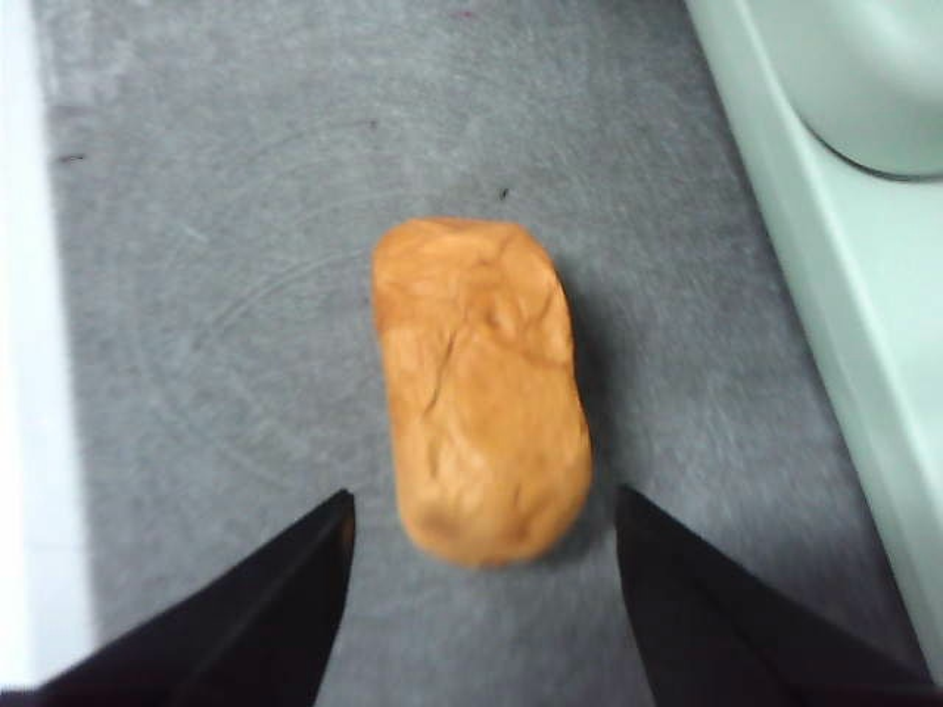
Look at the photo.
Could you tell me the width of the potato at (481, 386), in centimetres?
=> About 4.5 cm across.
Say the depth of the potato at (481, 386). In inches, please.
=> About 5.9 in.
